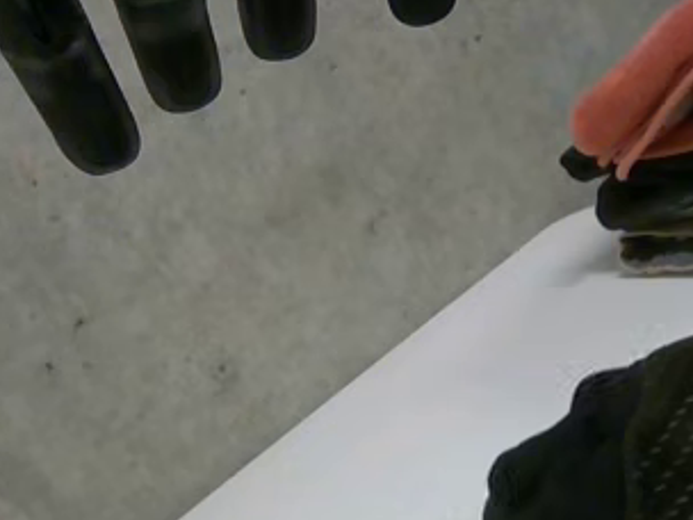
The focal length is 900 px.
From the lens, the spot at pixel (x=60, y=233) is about 691 mm away.
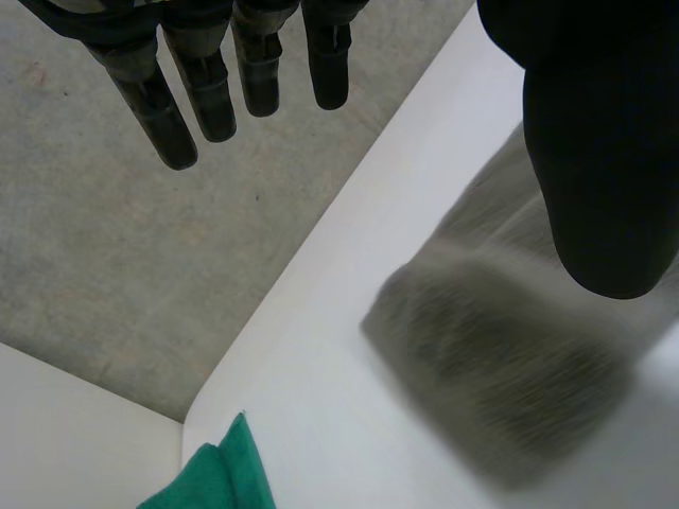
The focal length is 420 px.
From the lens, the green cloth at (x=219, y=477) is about 375 mm away.
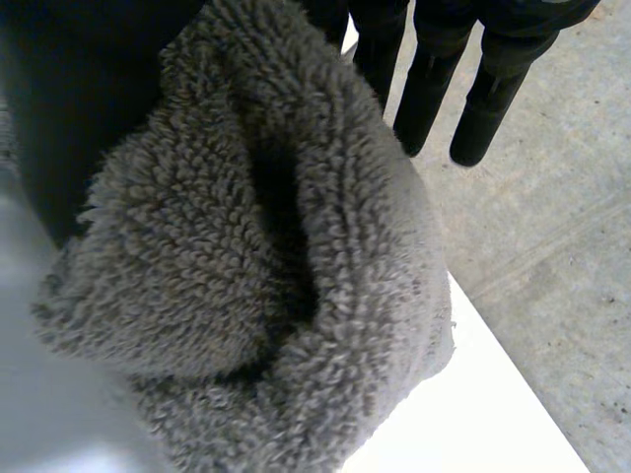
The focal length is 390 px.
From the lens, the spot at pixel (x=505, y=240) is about 599 mm away.
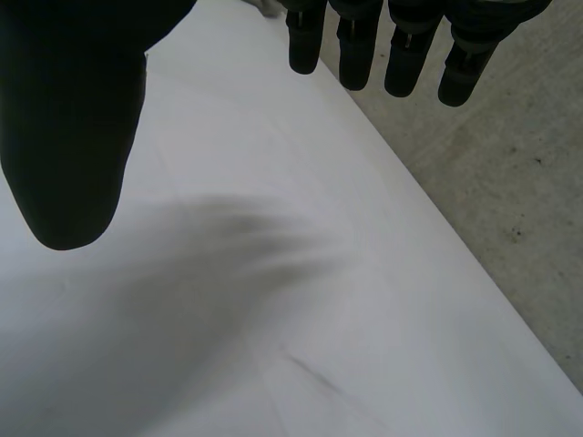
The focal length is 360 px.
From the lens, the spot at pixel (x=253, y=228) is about 259 mm away.
